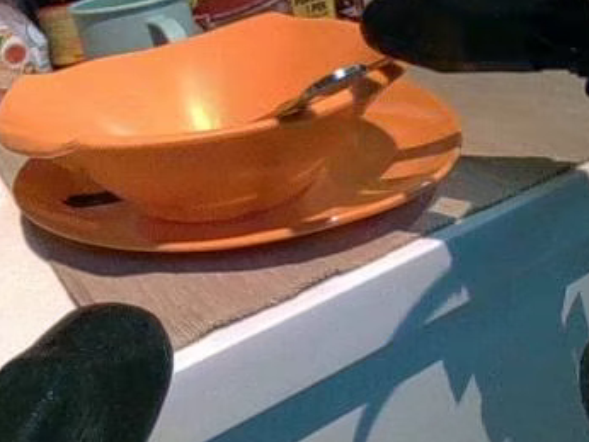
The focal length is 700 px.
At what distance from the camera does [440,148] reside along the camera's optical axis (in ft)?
1.07

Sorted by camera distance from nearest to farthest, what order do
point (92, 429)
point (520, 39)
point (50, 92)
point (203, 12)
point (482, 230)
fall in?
1. point (92, 429)
2. point (520, 39)
3. point (482, 230)
4. point (50, 92)
5. point (203, 12)

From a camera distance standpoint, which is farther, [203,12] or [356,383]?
[203,12]

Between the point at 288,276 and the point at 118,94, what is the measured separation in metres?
0.16

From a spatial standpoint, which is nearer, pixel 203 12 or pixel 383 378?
pixel 383 378

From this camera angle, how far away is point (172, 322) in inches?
9.86

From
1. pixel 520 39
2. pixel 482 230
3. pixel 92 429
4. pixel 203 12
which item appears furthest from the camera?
pixel 203 12

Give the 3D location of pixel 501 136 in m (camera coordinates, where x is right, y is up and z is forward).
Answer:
(0.105, 0.042, 0.352)

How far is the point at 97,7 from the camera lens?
1.608 ft

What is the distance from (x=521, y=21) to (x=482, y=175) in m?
0.12

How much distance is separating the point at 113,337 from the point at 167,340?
15 millimetres

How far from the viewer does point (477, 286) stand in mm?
292

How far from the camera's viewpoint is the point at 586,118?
0.36 meters

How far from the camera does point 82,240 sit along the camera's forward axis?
295mm

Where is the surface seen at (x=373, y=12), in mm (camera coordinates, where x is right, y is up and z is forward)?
(27, 70, 239)

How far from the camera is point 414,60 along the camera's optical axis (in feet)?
0.79

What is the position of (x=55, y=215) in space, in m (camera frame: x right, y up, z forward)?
(-0.109, 0.002, 0.322)

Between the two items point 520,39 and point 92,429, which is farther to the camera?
point 520,39

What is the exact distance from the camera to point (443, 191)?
30.9 cm

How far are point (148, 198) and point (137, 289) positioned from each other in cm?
3.7

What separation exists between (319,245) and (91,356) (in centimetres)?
20.7

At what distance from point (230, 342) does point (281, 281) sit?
36 millimetres

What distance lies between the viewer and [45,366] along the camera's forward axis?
0.245 feet
